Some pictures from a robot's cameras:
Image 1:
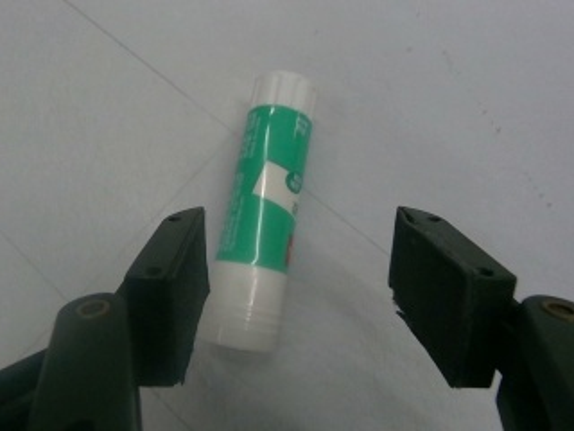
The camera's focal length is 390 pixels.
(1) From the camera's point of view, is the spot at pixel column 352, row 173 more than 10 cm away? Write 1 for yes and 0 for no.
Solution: 1
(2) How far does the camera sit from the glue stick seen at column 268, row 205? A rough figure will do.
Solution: Approx. 13 cm.
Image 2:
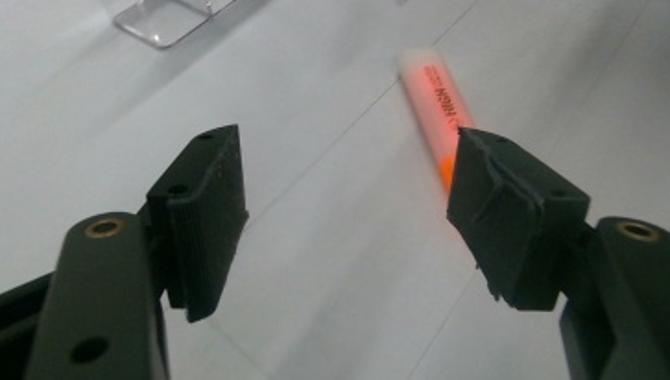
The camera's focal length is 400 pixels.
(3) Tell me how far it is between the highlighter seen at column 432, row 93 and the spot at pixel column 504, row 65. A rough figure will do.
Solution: Approx. 7 cm.
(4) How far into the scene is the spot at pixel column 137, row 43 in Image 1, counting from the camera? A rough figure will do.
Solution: Approx. 17 cm.
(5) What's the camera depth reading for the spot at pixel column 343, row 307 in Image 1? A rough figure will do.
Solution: Approx. 14 cm.
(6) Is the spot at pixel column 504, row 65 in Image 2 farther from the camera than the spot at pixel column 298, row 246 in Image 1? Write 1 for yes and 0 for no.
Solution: 1
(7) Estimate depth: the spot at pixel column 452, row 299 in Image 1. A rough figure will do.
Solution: Approx. 8 cm.
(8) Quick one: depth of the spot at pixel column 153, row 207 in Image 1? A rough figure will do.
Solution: Approx. 15 cm.
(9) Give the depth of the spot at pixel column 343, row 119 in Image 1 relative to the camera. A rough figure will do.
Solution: Approx. 16 cm.
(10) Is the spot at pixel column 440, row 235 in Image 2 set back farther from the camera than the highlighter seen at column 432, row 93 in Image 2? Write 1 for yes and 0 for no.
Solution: 0
